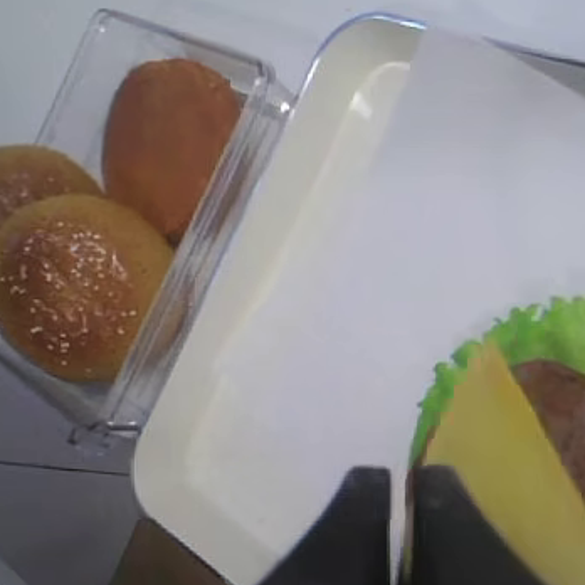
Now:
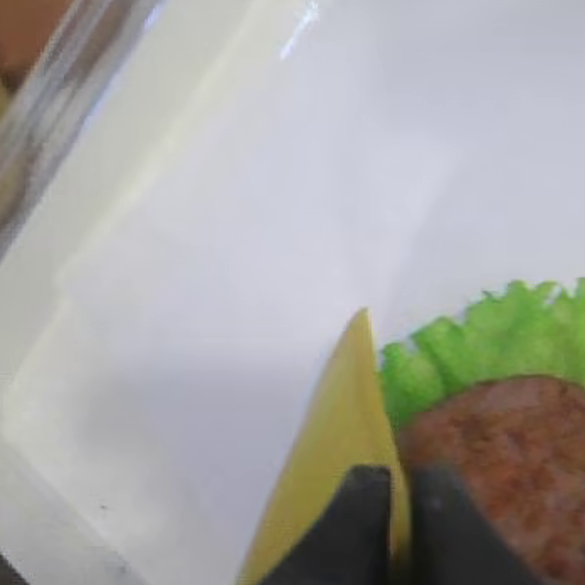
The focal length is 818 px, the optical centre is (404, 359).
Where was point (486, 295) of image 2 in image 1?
[497, 321]
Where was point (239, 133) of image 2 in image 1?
[325, 247]
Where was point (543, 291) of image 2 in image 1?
[532, 311]
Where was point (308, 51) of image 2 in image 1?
[365, 185]
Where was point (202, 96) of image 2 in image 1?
[298, 227]
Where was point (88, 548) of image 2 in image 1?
[253, 551]
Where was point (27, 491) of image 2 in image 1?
[208, 518]
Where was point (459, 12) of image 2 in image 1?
[461, 142]
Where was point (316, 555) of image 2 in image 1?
on the gripper
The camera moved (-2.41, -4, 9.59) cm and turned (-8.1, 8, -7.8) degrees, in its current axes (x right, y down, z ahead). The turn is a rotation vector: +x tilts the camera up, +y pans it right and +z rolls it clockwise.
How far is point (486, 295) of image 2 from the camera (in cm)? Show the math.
Same point in image 1: (497, 321)
Lens distortion: small
Without the rotation = (497, 321) rotated by (8.1, -8, 7.8) degrees = (395, 210)
Parallax in x = 395 − 486 = -91 px
Pixels from centre = 395 − 404 = -9 px
Depth = (focal length × move right − pixels from centre × move ahead) ÷ parallax = (818 × (-2.41) − (-9) × 9.59) ÷ (-91) = (-1971.38 − (-86.31)) ÷ (-91) = -1885.07 ÷ (-91) = 20.7 cm
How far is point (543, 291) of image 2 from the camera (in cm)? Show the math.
Same point in image 1: (532, 311)
Lens distortion: small
Without the rotation = (532, 311) rotated by (8.1, -8, 7.8) degrees = (431, 205)
Parallax in x = 431 − 543 = -112 px
Pixels from centre = 431 − 404 = 27 px
Depth = (focal length × move right − pixels from centre × move ahead) ÷ parallax = (818 × (-2.41) − 27 × 9.59) ÷ (-112) = (-1971.38 − 258.93) ÷ (-112) = -2230.31 ÷ (-112) = 19.9 cm
